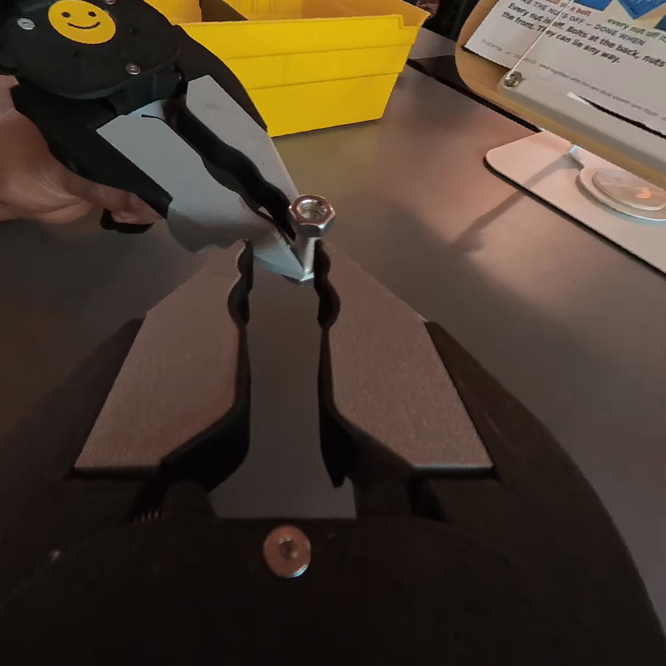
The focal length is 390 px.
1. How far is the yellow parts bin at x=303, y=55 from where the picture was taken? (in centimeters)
29.4 cm
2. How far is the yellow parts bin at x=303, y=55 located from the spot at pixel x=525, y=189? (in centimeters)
23.7 cm
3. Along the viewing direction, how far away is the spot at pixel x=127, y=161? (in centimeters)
13.7 cm
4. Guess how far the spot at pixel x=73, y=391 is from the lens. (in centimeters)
7.2 cm
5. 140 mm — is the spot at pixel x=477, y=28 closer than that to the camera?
no
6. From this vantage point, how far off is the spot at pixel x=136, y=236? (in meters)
0.250 m
